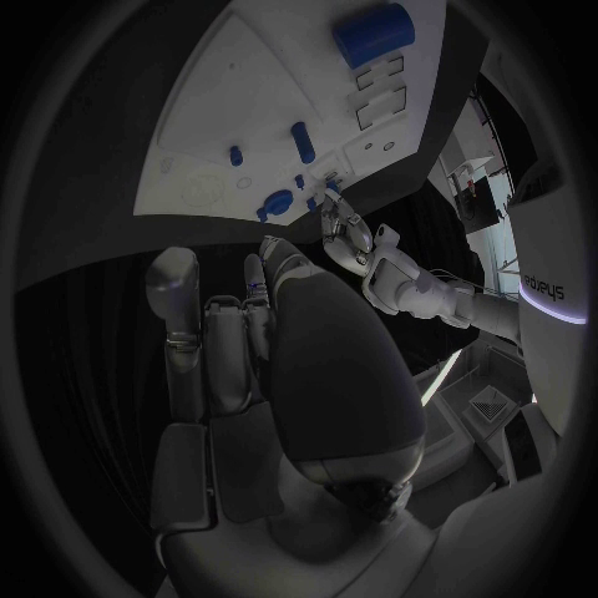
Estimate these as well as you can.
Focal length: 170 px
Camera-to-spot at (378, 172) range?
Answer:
roughly 334 millimeters
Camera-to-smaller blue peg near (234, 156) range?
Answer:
roughly 143 millimeters
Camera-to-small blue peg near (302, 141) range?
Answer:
roughly 146 millimeters
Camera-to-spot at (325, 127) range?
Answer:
roughly 172 millimeters
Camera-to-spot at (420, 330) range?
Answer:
roughly 1016 millimeters
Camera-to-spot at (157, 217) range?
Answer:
roughly 193 millimeters
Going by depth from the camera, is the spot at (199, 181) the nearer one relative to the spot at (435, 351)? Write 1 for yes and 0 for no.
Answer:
1
